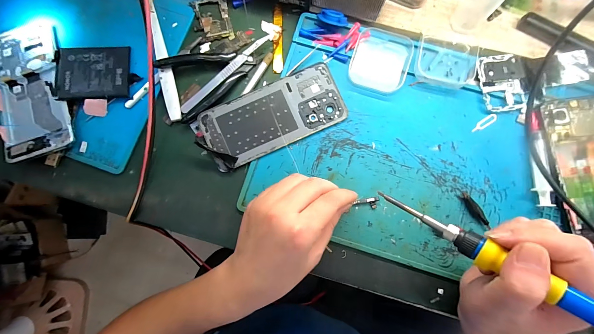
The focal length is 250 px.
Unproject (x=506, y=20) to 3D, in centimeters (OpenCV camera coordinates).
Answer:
(25.3, -17.7, 30.6)

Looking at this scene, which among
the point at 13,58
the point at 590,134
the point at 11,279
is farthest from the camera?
the point at 11,279

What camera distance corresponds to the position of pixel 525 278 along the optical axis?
0.154m

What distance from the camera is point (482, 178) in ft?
0.907

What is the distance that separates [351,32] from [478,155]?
200mm

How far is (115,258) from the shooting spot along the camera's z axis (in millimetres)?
1024

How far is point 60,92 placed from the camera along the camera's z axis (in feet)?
0.909

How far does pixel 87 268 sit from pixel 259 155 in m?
1.094

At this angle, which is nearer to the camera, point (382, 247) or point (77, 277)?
point (382, 247)

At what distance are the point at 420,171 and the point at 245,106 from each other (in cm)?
20.8

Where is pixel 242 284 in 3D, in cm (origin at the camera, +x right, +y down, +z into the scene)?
(-4.7, 10.2, 21.9)

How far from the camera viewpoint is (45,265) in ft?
2.900

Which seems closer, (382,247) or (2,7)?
(382,247)

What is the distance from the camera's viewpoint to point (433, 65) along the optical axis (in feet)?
0.954

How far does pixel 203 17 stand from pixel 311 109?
0.175 meters

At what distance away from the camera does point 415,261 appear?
26.4 cm

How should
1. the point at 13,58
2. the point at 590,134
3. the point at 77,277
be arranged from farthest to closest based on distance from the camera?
1. the point at 77,277
2. the point at 13,58
3. the point at 590,134

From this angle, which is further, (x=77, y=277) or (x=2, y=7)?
(x=77, y=277)

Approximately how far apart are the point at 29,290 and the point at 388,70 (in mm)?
1278

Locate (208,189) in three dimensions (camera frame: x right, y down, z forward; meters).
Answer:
(-0.100, 0.025, 0.285)

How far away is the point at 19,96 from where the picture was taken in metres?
0.288

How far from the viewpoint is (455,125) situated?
0.286m

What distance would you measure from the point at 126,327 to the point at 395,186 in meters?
0.334
